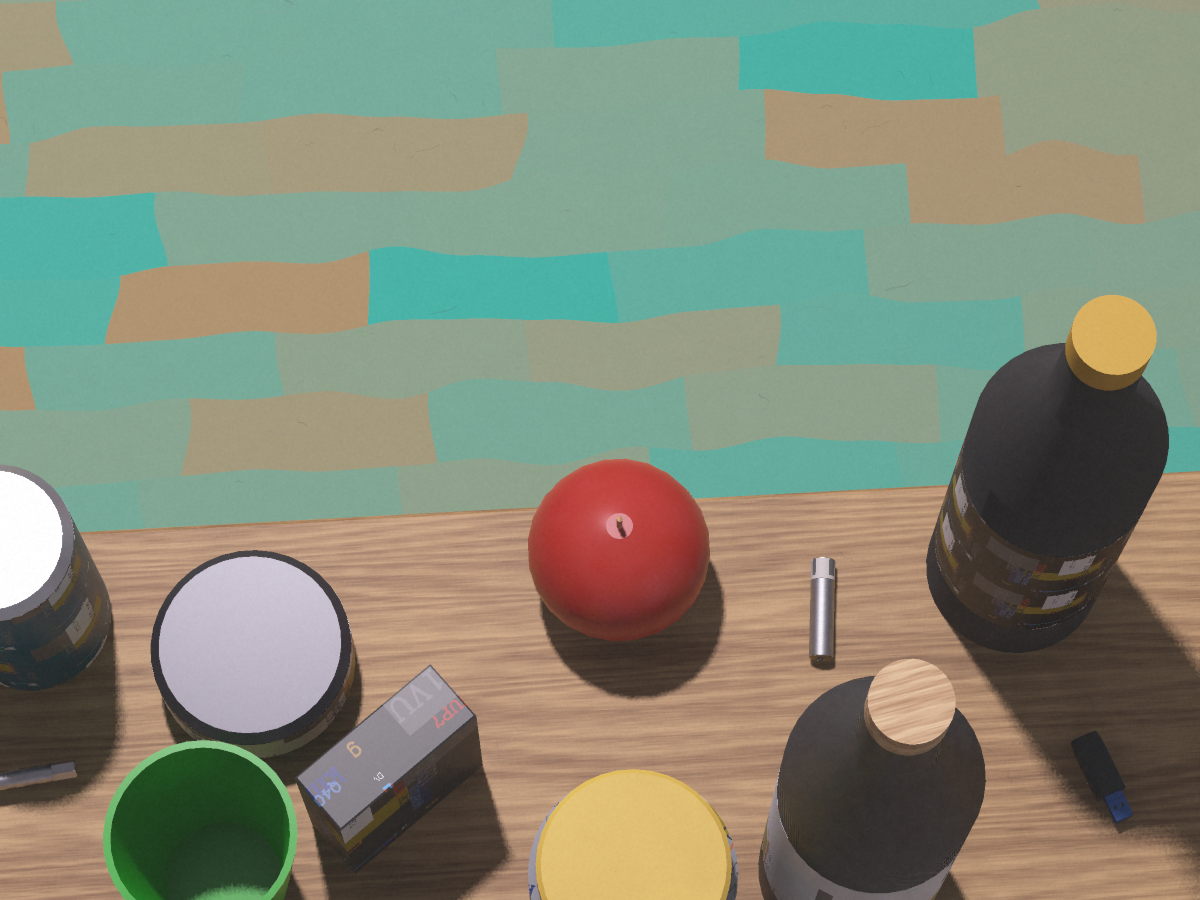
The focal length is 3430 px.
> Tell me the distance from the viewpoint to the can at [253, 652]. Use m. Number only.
1.45
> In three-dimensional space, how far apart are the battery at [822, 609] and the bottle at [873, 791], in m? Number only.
0.26
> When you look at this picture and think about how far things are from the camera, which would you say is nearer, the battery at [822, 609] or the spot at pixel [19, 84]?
battery at [822, 609]
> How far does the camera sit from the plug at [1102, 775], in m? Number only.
1.46
